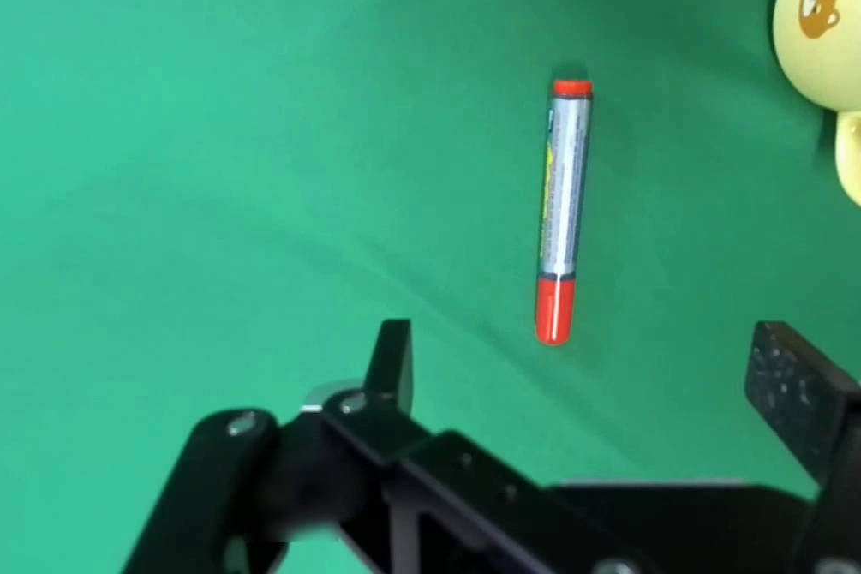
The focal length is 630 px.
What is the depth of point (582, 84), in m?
0.278
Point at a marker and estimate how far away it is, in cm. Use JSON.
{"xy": [571, 92], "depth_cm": 27.7}
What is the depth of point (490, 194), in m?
0.306
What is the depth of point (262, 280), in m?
0.320
